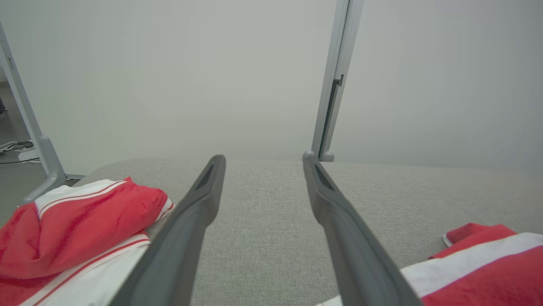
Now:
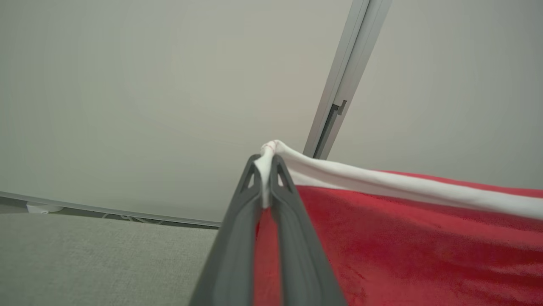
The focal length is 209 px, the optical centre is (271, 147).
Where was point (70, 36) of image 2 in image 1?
[140, 49]
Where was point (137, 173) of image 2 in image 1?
[190, 143]
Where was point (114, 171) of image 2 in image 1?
[174, 145]
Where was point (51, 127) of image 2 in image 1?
[127, 117]
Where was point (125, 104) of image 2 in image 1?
[180, 92]
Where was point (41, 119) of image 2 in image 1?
[120, 112]
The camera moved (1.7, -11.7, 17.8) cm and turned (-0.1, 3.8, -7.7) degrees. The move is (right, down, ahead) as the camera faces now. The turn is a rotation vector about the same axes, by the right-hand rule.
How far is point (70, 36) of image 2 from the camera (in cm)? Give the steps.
In image 1: (140, 49)
Lens distortion: too large to triangulate
Depth ≈ 37.4 cm
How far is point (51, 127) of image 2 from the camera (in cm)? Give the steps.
In image 1: (127, 117)
Lens distortion: too large to triangulate
Depth ≈ 45.7 cm
